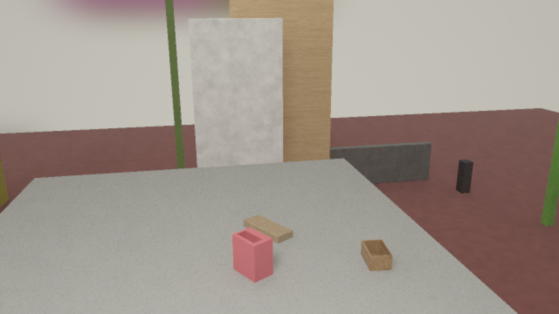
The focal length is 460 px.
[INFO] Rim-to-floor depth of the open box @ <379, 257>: 3 centimeters
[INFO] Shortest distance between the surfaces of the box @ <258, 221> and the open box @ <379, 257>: 17 centimeters
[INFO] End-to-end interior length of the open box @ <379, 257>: 7 centimeters
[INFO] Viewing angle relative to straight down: 73°
